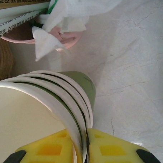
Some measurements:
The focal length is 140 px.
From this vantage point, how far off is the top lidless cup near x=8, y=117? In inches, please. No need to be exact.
It's about 5 in away.
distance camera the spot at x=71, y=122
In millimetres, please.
Roughly 80 mm from the viewpoint.
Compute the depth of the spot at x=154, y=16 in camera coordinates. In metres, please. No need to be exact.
Approximately 0.22 m.
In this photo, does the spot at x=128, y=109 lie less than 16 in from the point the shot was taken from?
Yes.
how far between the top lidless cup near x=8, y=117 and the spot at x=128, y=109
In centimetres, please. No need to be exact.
I'd say 19 cm.
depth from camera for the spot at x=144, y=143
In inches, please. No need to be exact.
Approximately 10 in.
